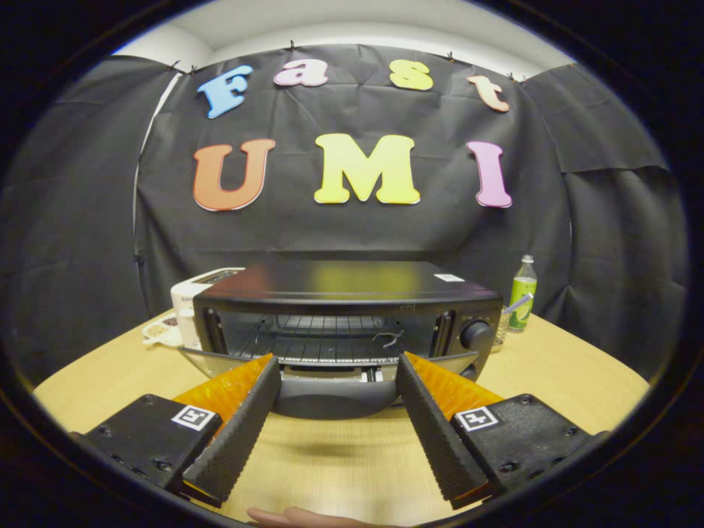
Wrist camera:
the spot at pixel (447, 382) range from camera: 10.2 centimeters.
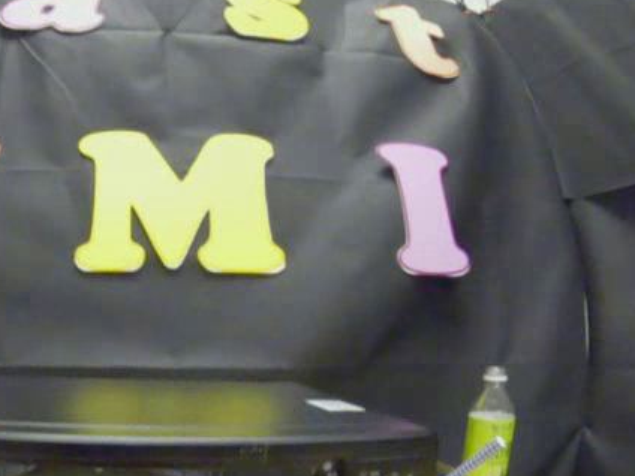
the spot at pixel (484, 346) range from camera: 89.4 centimeters.
